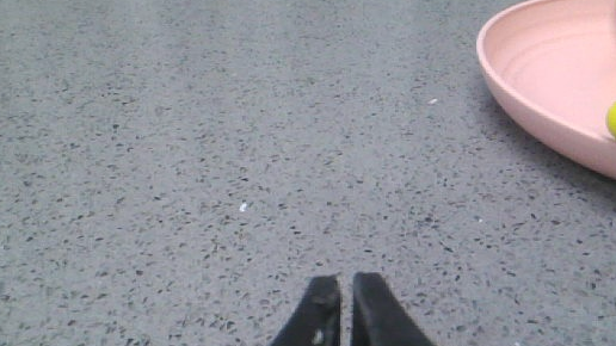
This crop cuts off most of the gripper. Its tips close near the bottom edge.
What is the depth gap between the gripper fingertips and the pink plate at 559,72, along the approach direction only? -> 20.7 cm
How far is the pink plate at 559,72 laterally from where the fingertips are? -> 11.4 cm right
